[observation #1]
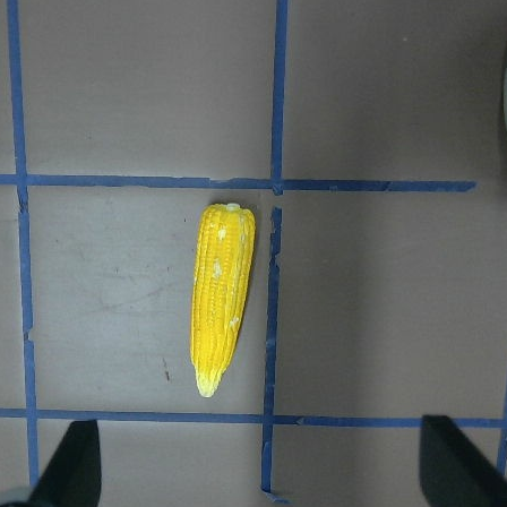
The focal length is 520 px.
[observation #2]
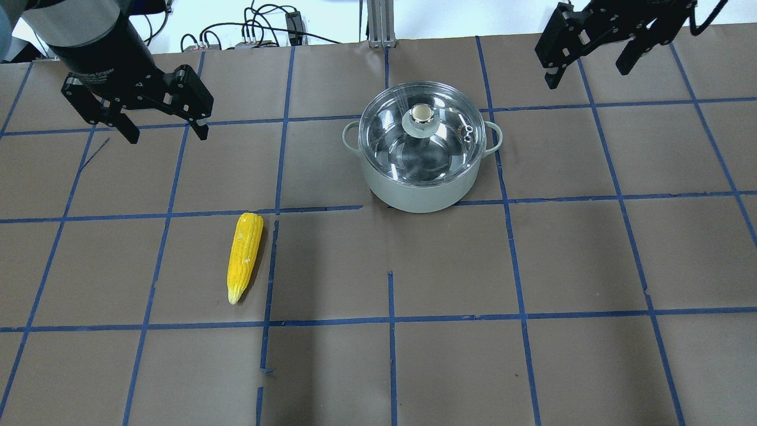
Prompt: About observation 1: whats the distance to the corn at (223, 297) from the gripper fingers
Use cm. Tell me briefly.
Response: Something like 29.4 centimeters.

